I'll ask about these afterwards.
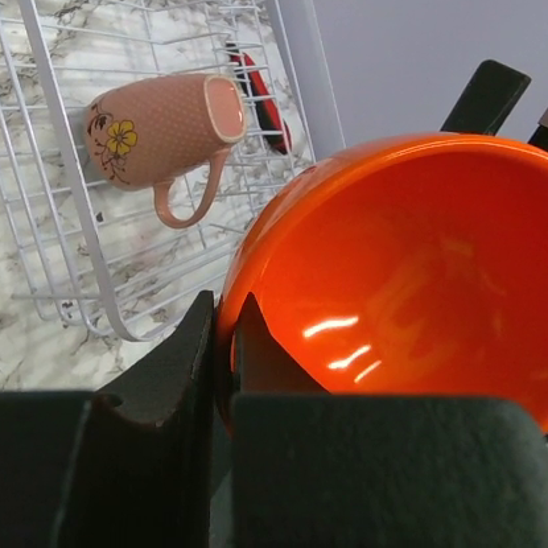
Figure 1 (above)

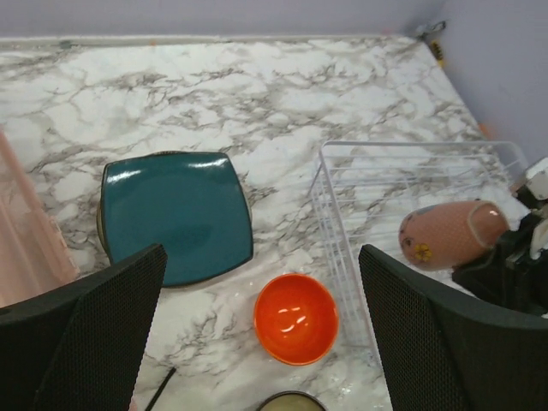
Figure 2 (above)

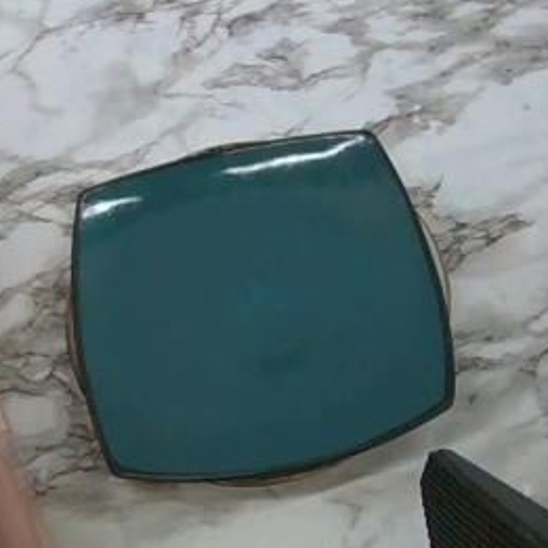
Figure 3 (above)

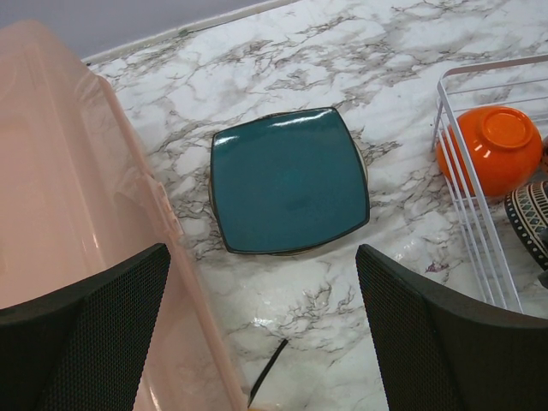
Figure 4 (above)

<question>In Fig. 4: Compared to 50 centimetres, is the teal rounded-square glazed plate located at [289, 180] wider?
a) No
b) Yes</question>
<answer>a</answer>
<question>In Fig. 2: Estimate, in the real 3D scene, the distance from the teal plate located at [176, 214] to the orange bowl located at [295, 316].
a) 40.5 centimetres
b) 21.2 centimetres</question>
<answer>b</answer>
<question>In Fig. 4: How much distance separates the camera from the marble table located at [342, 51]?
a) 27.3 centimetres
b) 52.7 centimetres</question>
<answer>b</answer>
